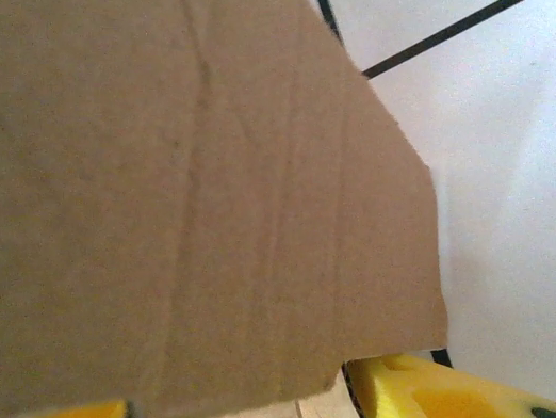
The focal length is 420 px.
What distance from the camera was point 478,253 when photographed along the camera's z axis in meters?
0.11

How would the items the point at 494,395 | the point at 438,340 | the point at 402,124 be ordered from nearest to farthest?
the point at 494,395
the point at 438,340
the point at 402,124

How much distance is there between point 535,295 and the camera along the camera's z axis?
99mm

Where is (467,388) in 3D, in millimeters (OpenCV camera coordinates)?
(31, 30, 71)

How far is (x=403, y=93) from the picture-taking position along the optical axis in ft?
0.42

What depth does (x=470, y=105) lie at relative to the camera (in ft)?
0.38

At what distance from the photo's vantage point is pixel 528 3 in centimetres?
11.6

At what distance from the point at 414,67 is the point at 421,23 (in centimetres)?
1.5

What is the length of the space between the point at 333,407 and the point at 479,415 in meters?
0.05

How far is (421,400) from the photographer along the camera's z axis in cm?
7.0

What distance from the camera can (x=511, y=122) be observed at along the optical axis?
0.11 m

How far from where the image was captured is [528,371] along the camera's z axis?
0.314ft

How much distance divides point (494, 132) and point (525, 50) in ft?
0.08

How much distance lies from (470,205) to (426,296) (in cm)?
2.8

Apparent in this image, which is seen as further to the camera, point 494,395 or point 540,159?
point 540,159

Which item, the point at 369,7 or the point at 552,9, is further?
the point at 369,7

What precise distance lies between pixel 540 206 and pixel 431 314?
3.6 cm

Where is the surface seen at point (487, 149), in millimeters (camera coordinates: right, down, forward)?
(54, -15, 112)

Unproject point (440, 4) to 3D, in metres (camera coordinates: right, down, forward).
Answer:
(0.048, -0.061, 0.128)

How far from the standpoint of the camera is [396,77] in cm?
12.9

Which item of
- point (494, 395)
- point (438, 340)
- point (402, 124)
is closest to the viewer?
point (494, 395)

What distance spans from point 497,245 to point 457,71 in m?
0.05

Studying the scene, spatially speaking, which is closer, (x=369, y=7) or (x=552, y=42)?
(x=552, y=42)
